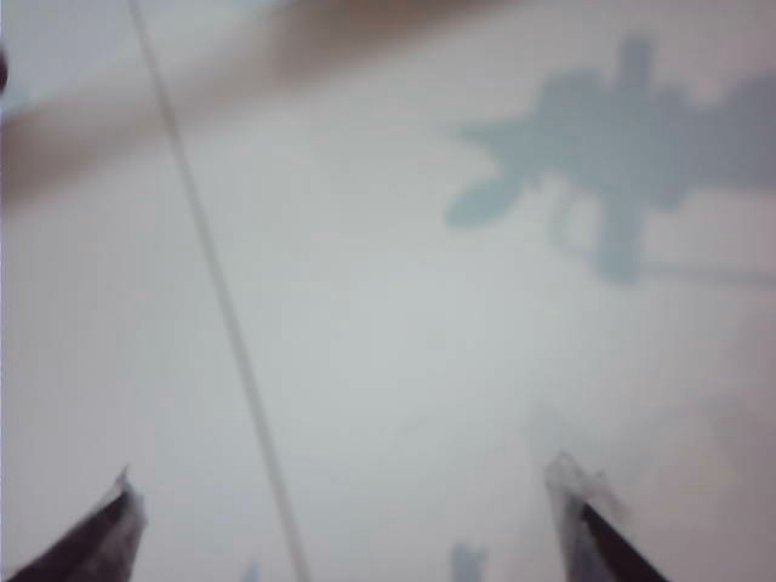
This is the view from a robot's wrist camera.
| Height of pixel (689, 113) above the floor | 0.000 meters. |
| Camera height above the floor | 0.263 meters. |
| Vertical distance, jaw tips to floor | 0.166 meters. |
